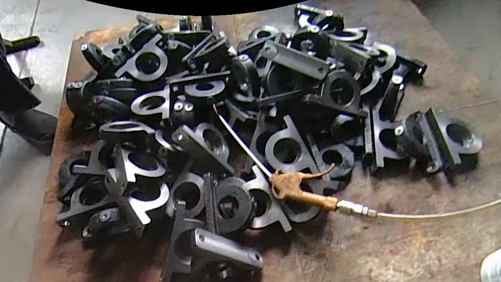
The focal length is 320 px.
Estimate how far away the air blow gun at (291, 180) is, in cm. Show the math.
Edges: (213, 104), (377, 216)
Physical size ≈ 40.1 cm
Size in pixels = sqrt((377 - 213)^2 + (216 - 104)^2) = 199 px
Depth = focal length * physical size / size in pixels = 320 * 40.1 / 199 = 64.5 cm
